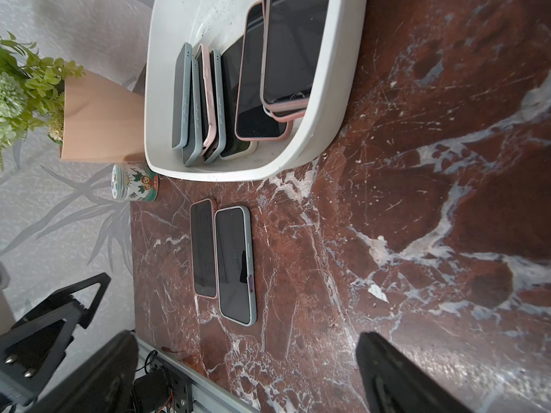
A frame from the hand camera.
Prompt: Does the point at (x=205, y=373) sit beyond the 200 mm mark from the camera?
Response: Yes

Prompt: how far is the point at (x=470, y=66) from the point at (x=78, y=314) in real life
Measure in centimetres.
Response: Best guess: 39.7 cm.

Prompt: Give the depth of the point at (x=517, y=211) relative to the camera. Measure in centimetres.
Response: Roughly 16.1 cm.

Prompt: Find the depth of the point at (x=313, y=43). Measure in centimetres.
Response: 21.1 cm.

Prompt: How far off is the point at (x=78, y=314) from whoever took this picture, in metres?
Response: Depth: 0.224 m.

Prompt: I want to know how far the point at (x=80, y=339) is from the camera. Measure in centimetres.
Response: 59.5 cm.

